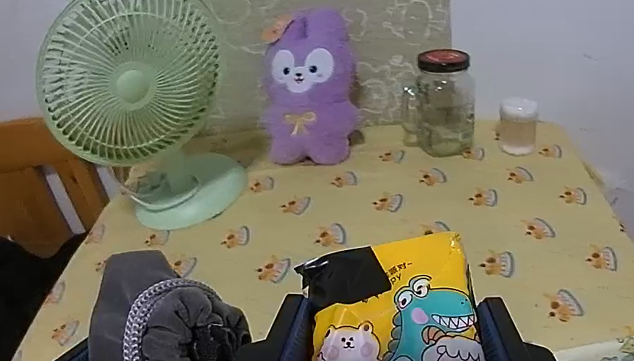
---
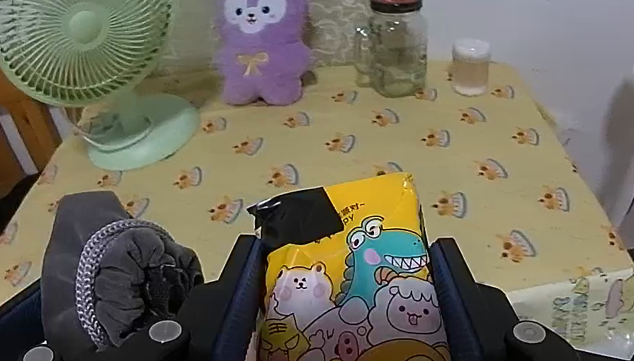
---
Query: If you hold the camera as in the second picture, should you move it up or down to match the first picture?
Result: up
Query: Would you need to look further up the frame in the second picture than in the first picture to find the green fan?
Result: yes
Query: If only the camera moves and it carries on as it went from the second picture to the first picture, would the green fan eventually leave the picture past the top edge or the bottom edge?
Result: the bottom edge
